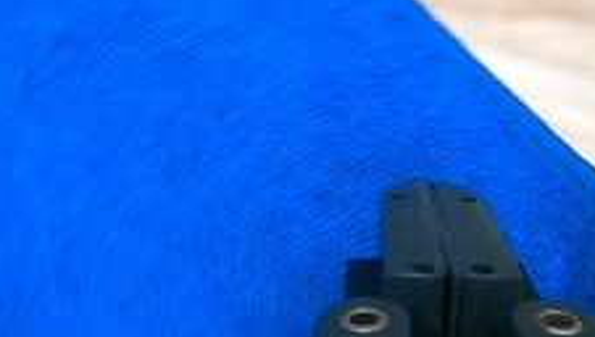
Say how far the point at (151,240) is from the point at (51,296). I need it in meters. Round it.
0.02
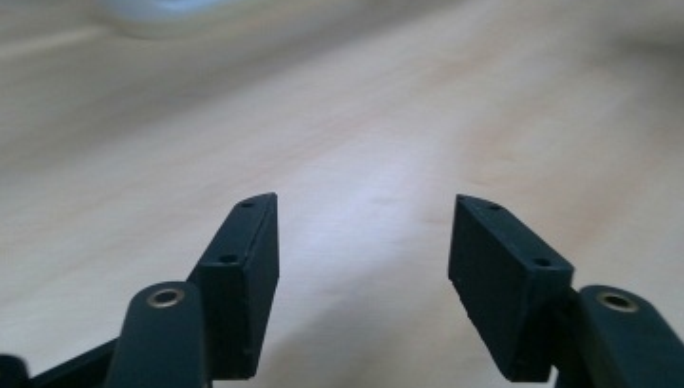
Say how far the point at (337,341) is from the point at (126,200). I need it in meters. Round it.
0.09
